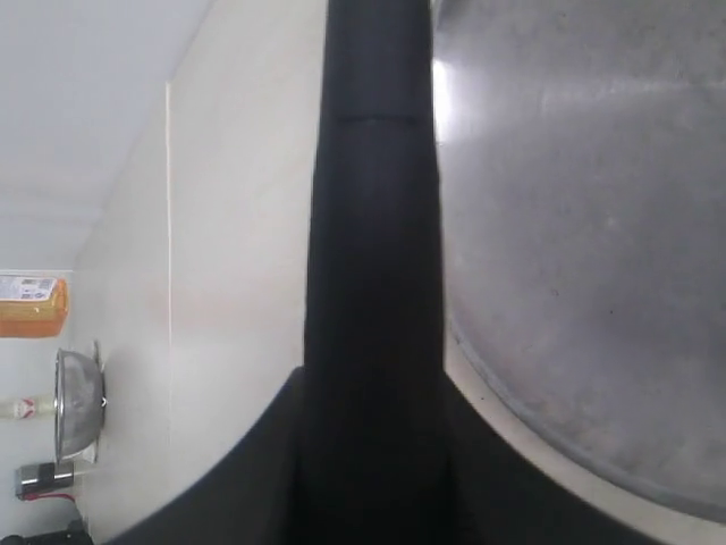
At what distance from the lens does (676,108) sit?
154 millimetres

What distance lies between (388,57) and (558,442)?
0.140 m

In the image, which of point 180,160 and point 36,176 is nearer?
point 180,160

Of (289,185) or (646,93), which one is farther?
(289,185)

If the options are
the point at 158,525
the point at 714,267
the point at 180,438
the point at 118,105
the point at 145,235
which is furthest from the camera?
the point at 145,235

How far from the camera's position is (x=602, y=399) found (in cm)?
16.6

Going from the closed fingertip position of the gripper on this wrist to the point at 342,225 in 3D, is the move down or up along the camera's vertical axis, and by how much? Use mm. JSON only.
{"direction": "up", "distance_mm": 37}

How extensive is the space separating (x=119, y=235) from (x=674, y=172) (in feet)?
2.917

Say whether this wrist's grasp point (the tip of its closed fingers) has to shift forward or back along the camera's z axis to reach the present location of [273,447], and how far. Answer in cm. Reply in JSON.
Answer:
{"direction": "back", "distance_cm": 3.9}

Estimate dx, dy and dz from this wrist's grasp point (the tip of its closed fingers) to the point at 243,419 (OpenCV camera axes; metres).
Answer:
(-0.088, 0.090, 0.291)

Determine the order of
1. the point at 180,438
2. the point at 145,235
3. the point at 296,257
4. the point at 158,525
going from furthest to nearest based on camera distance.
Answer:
the point at 145,235, the point at 180,438, the point at 296,257, the point at 158,525

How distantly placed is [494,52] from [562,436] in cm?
13.9

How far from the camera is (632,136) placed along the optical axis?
164 millimetres

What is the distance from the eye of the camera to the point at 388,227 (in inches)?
3.05

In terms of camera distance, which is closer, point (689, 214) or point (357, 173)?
point (357, 173)

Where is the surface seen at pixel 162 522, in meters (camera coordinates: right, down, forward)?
(-0.022, 0.030, 0.063)

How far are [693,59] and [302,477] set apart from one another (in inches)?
5.79

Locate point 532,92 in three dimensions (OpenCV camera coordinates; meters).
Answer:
(0.060, -0.055, 0.198)

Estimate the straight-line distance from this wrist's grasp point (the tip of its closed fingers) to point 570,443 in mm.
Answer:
84

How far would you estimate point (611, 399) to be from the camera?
164mm

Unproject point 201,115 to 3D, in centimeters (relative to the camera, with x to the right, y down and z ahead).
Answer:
(-15.4, -12.9, 54.0)

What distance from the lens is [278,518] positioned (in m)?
0.065

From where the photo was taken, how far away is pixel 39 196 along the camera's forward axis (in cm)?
89.8

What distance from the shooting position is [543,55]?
0.641 ft

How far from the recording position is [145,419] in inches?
27.51

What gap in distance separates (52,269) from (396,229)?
1.413m

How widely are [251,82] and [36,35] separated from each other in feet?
0.828
